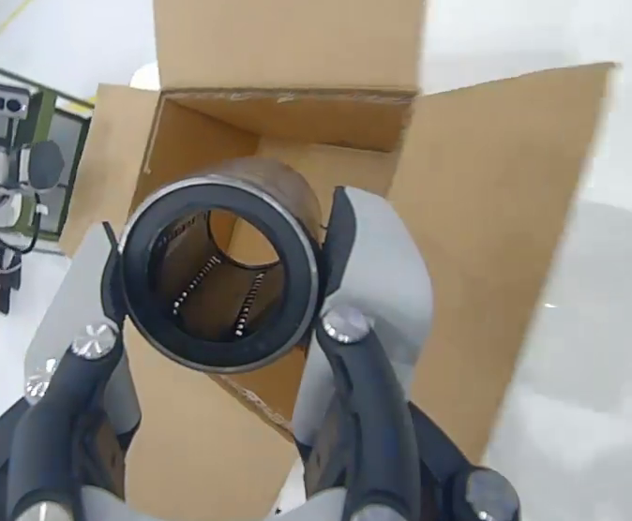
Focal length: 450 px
(1) The bearing near [263, 184] and the spot at pixel [490, 91]: which of them is farther from the lens?
Solution: the spot at pixel [490, 91]
(2) Is distance camera to the spot at pixel [54, 79] smaller than 4000 mm? Return a boolean.
Solution: true
(3) What's the camera depth reading for the spot at pixel [82, 464] (mm)? No need to be exact.
Solution: 67 mm
